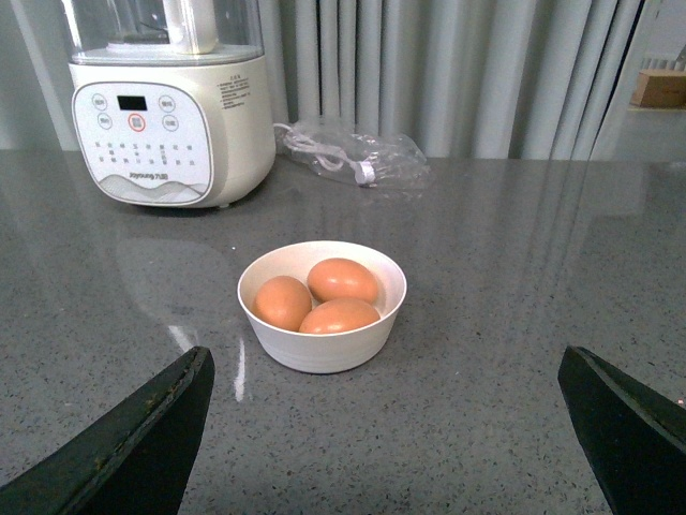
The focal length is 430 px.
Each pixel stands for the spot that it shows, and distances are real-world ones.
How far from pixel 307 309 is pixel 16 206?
0.477 m

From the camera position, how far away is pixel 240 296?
11.26 inches

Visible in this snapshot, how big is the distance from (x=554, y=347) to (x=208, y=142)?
0.374 m

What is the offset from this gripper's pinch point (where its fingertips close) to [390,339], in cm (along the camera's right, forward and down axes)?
(2.7, 21.8, 3.5)

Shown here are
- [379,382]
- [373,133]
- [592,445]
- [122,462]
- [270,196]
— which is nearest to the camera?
[122,462]

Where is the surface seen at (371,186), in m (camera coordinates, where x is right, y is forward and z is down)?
(0.038, 0.595, -0.107)

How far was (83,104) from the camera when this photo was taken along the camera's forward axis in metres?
0.434

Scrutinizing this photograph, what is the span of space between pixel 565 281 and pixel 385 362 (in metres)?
0.201

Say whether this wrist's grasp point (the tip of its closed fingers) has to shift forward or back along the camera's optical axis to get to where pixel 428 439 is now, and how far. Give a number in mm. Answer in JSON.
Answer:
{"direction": "forward", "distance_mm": 143}

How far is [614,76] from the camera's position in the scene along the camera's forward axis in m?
0.640

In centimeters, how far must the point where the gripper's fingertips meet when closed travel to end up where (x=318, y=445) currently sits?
16.3

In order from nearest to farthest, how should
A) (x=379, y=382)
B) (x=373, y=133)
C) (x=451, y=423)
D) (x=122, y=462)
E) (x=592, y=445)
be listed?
(x=122, y=462) < (x=592, y=445) < (x=451, y=423) < (x=379, y=382) < (x=373, y=133)

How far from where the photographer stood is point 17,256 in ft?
1.406

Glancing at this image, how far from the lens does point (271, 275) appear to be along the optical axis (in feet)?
1.084

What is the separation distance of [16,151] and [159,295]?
0.619 meters

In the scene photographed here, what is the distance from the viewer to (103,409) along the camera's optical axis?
10.30 inches

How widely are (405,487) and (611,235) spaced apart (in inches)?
15.36

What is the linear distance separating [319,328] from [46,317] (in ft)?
0.779

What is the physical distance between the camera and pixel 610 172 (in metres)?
0.653

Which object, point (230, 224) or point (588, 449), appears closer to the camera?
point (588, 449)

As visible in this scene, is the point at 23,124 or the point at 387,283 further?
the point at 23,124

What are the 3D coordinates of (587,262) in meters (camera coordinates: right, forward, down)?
(0.239, 0.416, -0.001)

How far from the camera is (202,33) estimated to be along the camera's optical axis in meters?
0.431

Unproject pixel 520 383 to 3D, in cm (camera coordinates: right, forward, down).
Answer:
(11.6, 28.0, 8.0)

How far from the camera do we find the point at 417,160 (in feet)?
1.936

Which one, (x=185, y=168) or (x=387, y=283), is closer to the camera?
(x=387, y=283)

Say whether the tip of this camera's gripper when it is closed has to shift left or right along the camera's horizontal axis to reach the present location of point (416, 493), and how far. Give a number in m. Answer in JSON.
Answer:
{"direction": "right", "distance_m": 0.029}
